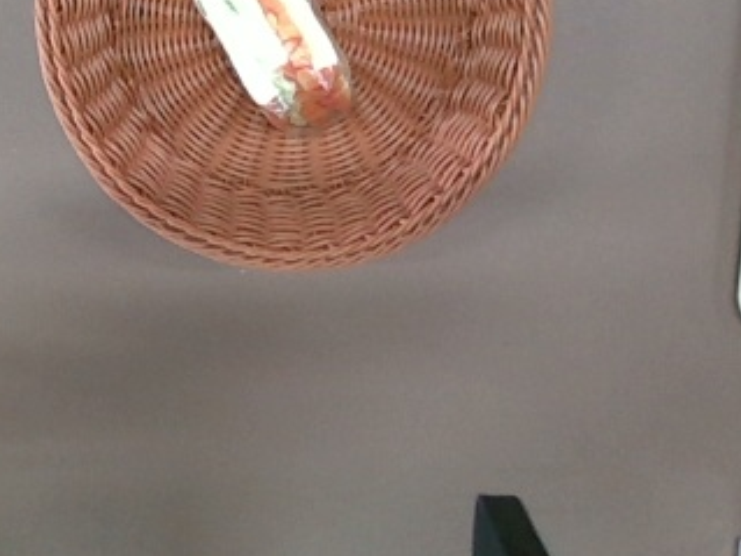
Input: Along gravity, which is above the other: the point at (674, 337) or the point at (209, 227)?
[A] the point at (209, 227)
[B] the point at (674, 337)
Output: [A]
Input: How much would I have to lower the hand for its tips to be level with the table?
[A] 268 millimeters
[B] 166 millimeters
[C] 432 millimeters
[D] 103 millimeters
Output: [C]
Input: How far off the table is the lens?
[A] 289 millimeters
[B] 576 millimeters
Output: [B]
